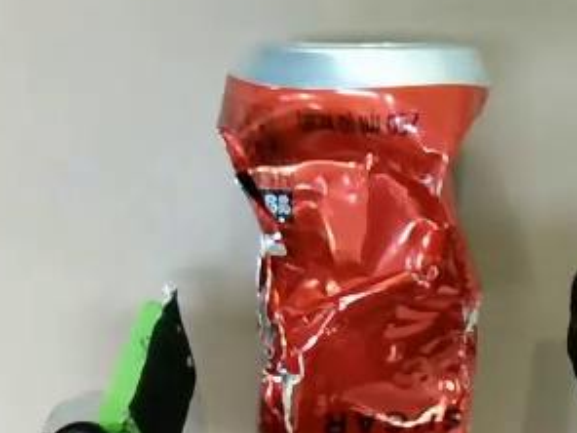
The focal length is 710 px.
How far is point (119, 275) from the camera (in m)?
0.170
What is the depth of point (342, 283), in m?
0.120
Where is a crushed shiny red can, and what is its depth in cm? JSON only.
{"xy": [342, 133], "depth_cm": 11.7}
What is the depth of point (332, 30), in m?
0.164
